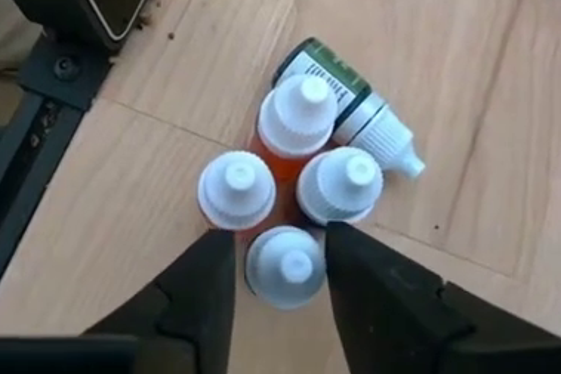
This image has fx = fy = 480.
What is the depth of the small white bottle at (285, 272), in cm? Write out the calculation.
True size ≈ 1.9 cm
Opposite edges: (285, 226), (285, 309)
Size in pixels = 309 - 226 = 83 px
Distance = focal length × true size / size in pixels = 480 × 1.9 / 83 = 11.0 cm
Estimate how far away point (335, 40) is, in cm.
15.2
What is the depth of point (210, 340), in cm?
7.0
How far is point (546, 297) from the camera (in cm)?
13.5
